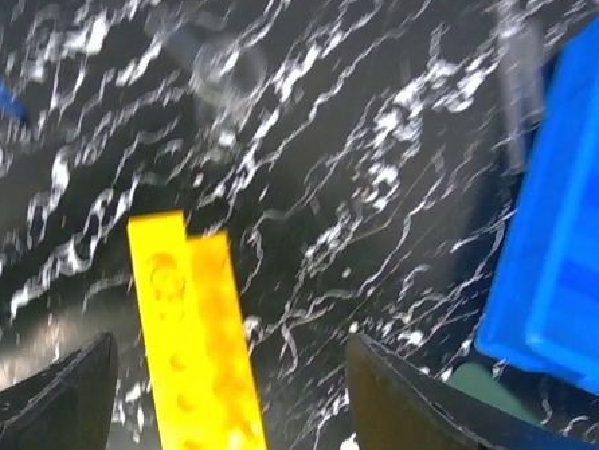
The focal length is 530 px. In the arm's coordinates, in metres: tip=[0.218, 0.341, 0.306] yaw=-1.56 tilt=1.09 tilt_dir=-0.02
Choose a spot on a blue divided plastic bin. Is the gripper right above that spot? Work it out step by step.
Blue divided plastic bin: at (572, 313)
Going straight down, the gripper lands at: (215, 375)
Gap right in the picture ≈ 0.320 m
Gap up in the picture ≈ 0.053 m
Picture right, in the arm's axes = (cos(yaw), sin(yaw)) = (cos(-1.56), sin(-1.56)) = (0.011, -1.000)
Picture up, in the arm's axes = (-sin(yaw), cos(yaw)) = (1.000, 0.011)
Move = gap right * picture right + gap up * picture up = 0.320 * (0.011, -1.000) + 0.053 * (1.000, 0.011) = (0.057, -0.319) m
Target = tip + move = (0.218, 0.341) + (0.057, -0.319) = (0.275, 0.022) m
Distance to move = sqrt(0.057^2 + (-0.319)^2) = 0.324 m
Lined up (within 0.02 m)? 0.324 >= 0.02, so no
